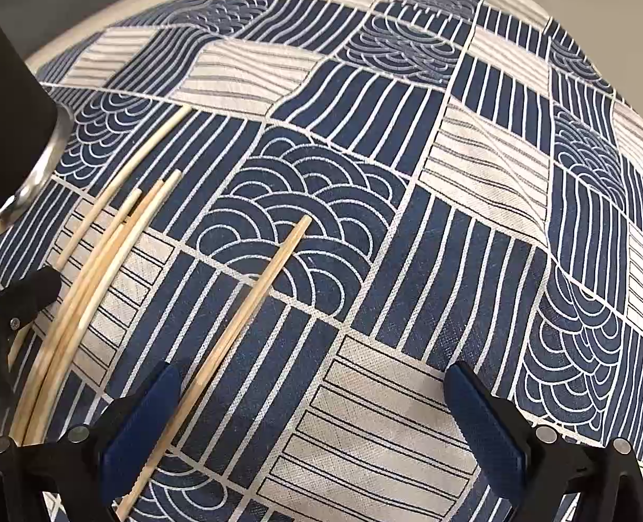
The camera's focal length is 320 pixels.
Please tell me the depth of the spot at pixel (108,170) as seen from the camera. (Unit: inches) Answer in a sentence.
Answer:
The spot at pixel (108,170) sits about 5.7 in away.
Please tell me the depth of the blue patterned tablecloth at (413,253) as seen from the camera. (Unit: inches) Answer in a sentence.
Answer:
The blue patterned tablecloth at (413,253) sits about 5.1 in away.
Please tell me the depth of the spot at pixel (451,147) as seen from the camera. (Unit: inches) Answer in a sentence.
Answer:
The spot at pixel (451,147) sits about 5.9 in away.
